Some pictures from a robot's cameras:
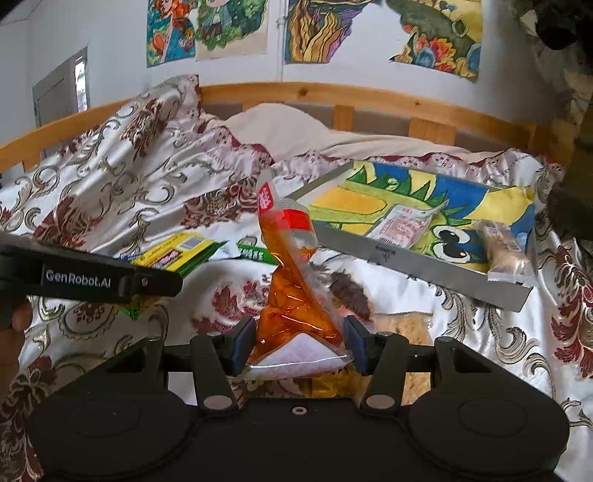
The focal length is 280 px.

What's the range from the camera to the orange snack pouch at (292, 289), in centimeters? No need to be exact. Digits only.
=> 14
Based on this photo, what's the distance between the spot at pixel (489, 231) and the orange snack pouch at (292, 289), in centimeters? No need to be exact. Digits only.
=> 26
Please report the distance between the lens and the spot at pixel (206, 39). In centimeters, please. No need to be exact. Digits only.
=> 63
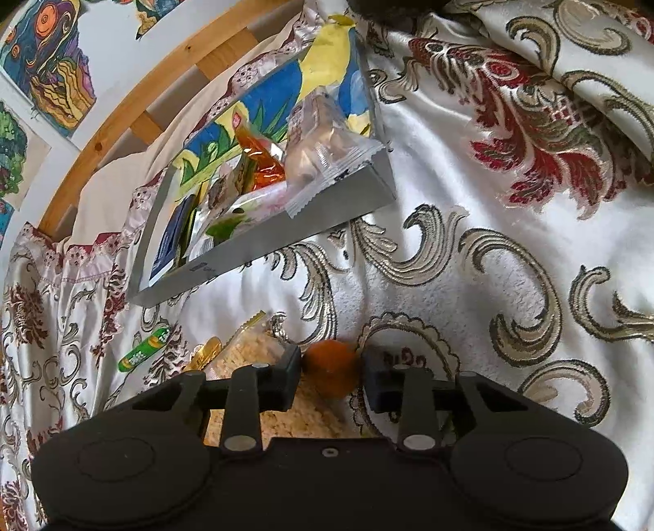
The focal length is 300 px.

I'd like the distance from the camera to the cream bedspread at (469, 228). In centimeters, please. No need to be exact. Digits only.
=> 15
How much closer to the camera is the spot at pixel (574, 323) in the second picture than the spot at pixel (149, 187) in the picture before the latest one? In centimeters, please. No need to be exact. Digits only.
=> 31
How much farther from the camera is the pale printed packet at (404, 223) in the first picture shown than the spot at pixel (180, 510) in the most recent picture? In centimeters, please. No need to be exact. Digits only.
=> 32
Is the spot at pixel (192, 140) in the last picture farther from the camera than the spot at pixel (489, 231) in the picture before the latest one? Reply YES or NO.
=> YES
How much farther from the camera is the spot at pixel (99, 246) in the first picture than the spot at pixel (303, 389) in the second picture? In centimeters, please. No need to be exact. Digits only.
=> 15
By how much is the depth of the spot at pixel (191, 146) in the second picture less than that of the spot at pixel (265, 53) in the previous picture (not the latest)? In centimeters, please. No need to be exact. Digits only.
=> 22
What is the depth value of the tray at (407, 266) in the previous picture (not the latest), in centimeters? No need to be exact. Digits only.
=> 28
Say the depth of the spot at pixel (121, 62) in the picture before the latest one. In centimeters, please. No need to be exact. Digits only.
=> 74
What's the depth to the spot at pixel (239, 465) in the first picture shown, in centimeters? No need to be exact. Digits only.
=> 4
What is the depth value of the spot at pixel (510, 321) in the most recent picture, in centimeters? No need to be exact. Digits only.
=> 13
